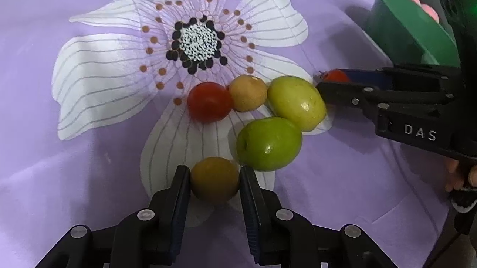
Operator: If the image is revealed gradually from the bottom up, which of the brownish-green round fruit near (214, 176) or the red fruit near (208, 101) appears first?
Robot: The brownish-green round fruit
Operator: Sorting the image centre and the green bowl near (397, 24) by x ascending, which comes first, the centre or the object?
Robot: The centre
